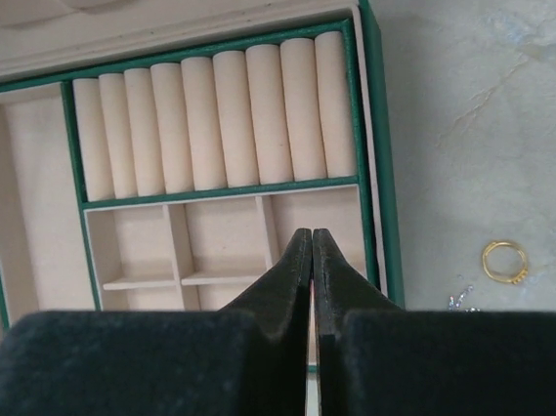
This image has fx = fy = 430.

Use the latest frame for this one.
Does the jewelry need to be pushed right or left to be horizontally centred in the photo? Left.
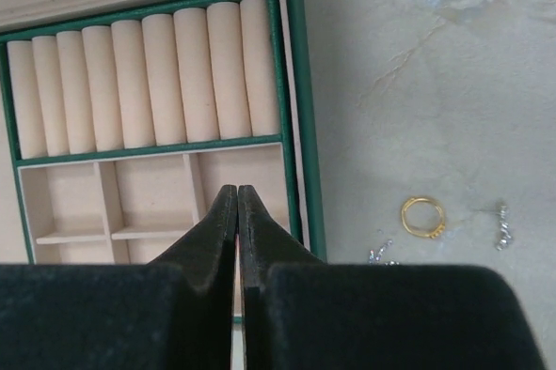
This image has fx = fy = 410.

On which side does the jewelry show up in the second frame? Right.
